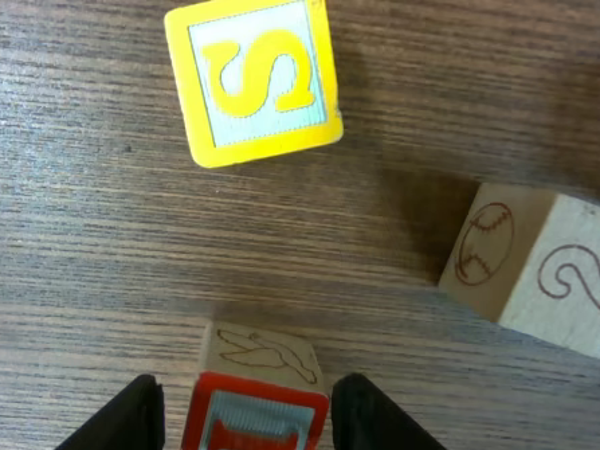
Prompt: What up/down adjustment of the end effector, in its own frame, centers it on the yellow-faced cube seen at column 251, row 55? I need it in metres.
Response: It's 0.068 metres up.

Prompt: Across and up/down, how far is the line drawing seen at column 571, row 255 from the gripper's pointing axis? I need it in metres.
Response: Move the gripper 0.068 metres right and 0.030 metres up.

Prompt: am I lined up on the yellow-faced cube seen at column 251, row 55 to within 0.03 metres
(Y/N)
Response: N

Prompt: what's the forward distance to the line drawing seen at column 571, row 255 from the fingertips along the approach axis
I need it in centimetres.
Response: Estimated 1.0 centimetres.

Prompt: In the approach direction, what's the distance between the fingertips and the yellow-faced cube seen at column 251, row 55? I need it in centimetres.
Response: It's 1.9 centimetres.

